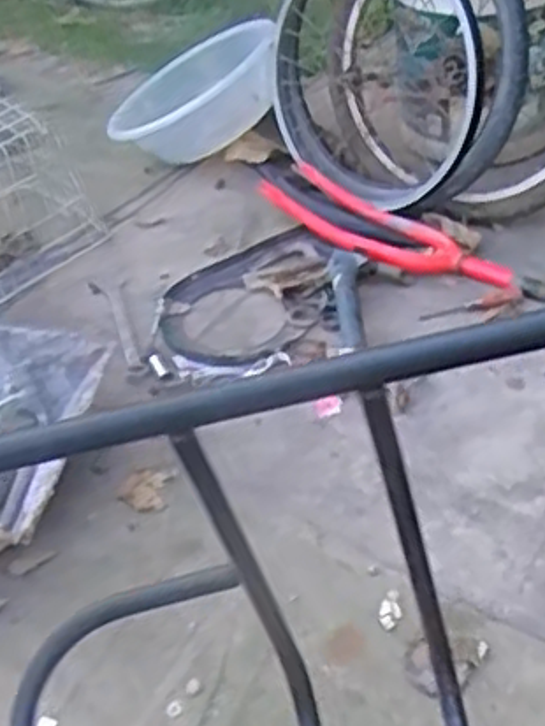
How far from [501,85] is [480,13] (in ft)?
0.369

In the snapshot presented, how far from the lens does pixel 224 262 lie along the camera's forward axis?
142.3 cm

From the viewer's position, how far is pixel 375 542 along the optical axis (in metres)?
1.067

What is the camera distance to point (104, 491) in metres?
1.145

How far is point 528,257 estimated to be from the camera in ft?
4.653

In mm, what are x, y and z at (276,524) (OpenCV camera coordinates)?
(4, 175, 1089)

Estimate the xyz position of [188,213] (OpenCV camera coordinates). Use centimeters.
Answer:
(-13.2, -23.6, 153.7)

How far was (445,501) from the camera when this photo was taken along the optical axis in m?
1.092

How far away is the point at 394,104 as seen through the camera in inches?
59.05

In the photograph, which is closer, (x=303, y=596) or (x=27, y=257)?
(x=303, y=596)

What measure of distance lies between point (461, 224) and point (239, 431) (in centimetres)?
48.0

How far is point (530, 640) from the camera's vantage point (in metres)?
0.960

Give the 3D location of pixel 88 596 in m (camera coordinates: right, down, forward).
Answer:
(-0.191, 0.241, 1.039)

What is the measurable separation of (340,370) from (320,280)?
115.7cm

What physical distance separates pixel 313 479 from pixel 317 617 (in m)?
0.178

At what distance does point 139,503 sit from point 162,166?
2.267ft

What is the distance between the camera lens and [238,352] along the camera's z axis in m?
1.264

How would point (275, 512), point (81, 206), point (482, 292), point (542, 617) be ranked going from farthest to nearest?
point (81, 206) > point (482, 292) > point (275, 512) > point (542, 617)

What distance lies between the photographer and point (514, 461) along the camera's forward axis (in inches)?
44.59

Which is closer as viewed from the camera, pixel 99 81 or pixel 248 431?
pixel 248 431

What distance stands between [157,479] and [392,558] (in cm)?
28.1

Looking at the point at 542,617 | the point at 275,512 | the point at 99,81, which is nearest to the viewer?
the point at 542,617

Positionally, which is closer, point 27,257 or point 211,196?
point 27,257
